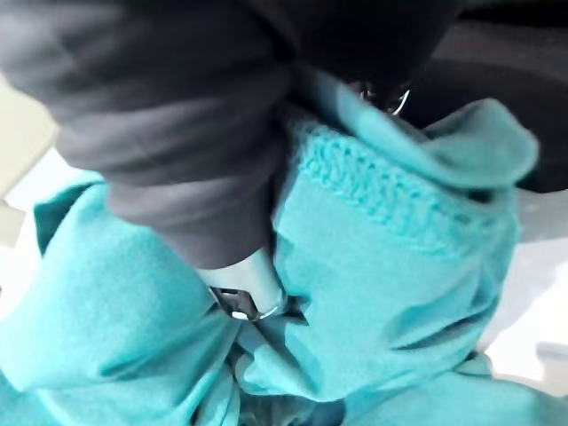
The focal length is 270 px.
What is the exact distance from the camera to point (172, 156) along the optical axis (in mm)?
77

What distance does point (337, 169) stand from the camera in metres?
0.07

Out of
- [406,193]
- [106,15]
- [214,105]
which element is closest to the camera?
[106,15]

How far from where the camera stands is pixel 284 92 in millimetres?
82

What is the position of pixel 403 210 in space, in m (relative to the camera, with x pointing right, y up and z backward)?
(0.038, 0.004, -0.081)

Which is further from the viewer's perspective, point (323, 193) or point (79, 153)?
point (323, 193)

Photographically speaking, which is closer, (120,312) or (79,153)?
(79,153)

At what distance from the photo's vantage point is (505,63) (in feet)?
0.62

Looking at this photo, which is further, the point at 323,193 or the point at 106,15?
the point at 323,193

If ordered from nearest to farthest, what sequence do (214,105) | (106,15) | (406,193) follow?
(106,15) → (214,105) → (406,193)

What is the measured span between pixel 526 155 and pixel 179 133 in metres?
0.10

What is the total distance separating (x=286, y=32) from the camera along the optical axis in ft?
0.19

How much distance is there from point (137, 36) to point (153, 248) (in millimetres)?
65

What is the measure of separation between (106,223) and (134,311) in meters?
0.03

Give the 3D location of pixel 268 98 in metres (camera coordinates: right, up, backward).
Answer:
(-0.002, 0.035, -0.075)

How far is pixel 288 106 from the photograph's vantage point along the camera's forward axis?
7.1 centimetres

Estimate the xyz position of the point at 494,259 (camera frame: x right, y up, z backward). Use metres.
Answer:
(0.068, -0.012, -0.083)

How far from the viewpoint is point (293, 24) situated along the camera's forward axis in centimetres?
7.8

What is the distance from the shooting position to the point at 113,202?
91 millimetres

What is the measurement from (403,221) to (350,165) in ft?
0.09

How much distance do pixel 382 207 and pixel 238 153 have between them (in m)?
0.05

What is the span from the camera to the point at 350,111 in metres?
0.07

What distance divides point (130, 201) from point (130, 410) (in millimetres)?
67
